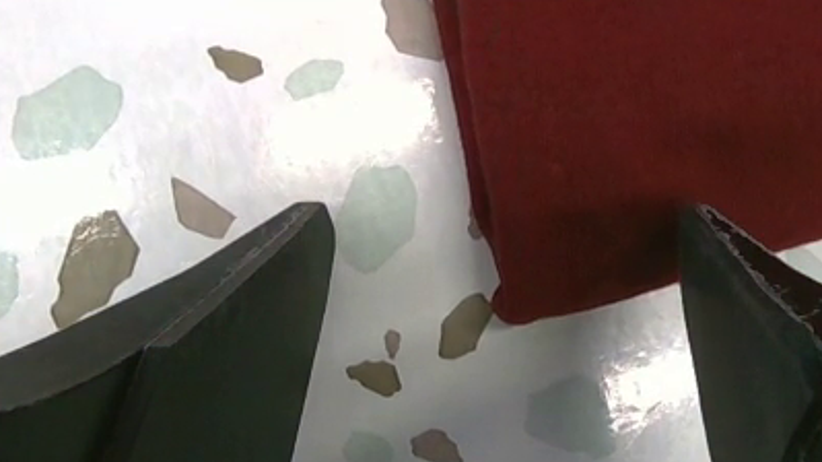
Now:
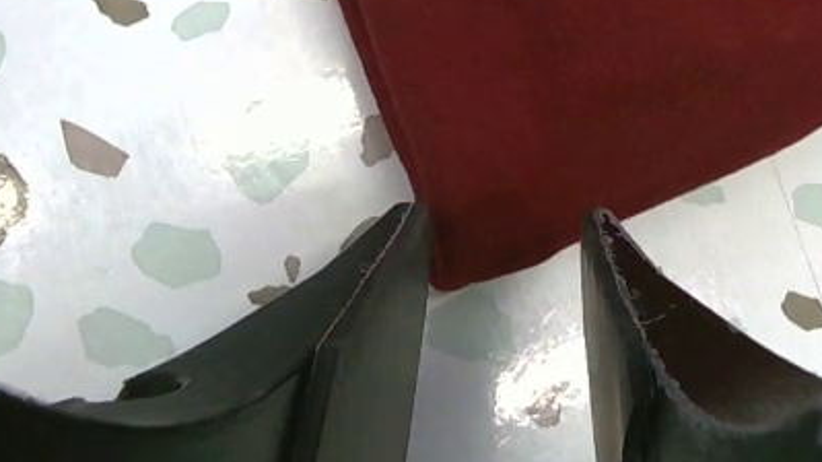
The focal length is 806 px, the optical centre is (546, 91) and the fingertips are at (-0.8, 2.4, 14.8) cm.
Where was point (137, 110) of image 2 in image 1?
[245, 170]
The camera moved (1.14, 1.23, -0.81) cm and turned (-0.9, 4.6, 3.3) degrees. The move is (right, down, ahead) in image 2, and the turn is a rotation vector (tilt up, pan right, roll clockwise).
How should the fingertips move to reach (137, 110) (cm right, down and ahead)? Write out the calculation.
Match in image 1: (245, 170)
Lens distortion: small
Corrected for the turn = (245, 170) rotated by (0.9, -4.6, -3.3) degrees = (174, 179)
Disparity in y = 179 - 110 = 69 px
Pixels from centre = 179 - 91 = 88 px
Depth = (focal length × move down - pixels from centre × move ahead) / disparity = (806 × 1.23 - 88 × (-0.81)) / 69 = (991.38 - (-71.28)) / 69 = 1062.66 / 69 = 15.4 cm
Right of the camera = (x - centre x) × depth / focal length = (137 - 546) × 15.4 / 806 = -7.8 cm
Down from the camera = (y - centre y) × depth / focal length = (110 - 91) × 15.4 / 806 = 0.4 cm
Offset = (right, down, depth) - fingertips = (-7.8, 0.4, 15.4) - (-0.8, 2.4, 14.8) = (-7.0, -2.0, 0.6) cm
Would closing now pinch that exact spot? no
